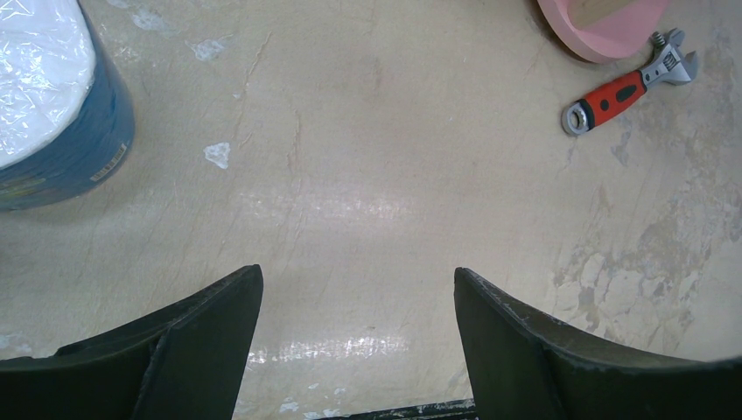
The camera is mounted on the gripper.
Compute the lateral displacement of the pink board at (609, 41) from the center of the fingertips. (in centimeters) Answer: Right by 24.2 centimeters
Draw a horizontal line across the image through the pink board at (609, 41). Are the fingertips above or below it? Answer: Below
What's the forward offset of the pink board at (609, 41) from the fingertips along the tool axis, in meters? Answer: ~0.298 meters
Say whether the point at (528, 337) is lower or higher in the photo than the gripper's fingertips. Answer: Lower
